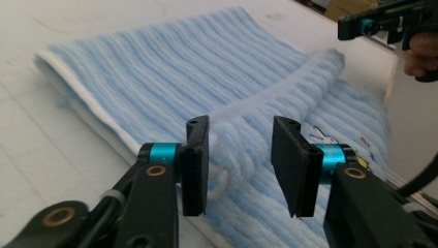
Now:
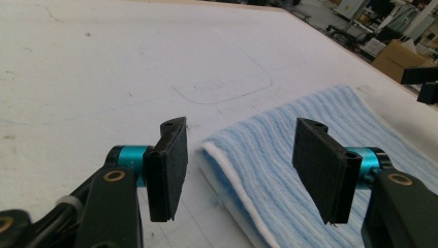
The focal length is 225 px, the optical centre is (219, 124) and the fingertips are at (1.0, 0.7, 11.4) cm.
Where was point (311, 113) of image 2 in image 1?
[192, 30]
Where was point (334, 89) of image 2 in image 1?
[225, 11]
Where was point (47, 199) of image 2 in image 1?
out of view
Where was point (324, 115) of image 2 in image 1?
[209, 31]
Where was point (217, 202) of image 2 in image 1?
[63, 104]
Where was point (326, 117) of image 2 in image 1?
[212, 32]
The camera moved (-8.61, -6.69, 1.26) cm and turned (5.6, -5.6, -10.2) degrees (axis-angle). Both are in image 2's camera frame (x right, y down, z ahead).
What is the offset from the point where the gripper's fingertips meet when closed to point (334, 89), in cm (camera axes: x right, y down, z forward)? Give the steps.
In image 1: (225, 11)
Lens distortion: small
Corrected for the turn = (225, 11) rotated by (-5.6, 5.6, 10.2) degrees = (264, 41)
Parallax in x = 264 − 334 = -70 px
Pixels from centre = 264 − 219 = 45 px
Depth = (focal length × move right − pixels from centre × move ahead) / parallax = (225 × (-8.61) − 45 × 1.26) / (-70) = (-1937.25 − 56.7) / (-70) = -1993.95 / (-70) = 28.5 cm
Right of the camera = (x − centre x) × depth / focal length = (334 − 219) × 28.5 / 225 = 14.6 cm
Down from the camera = (y − centre y) × depth / focal length = (89 − 124) × 28.5 / 225 = -4.4 cm
Offset = (right, down, depth) − fingertips = (14.6, -4.4, 28.5) − (1.0, 0.7, 11.4) = (13.6, -5.1, 17.1) cm
Between the fingers? no
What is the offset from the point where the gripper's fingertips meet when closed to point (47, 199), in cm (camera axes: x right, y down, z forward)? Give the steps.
In image 1: out of view, so can't triangulate
Estimated depth ≈ 12.0 cm
Right of the camera ≈ -9.3 cm
Down from the camera ≈ 4.1 cm
Offset = (right, down, depth) − fingertips = (-9.3, 4.1, 12.0) − (1.0, 0.7, 11.4) = (-10.3, 3.4, 0.6) cm
Between the fingers? no
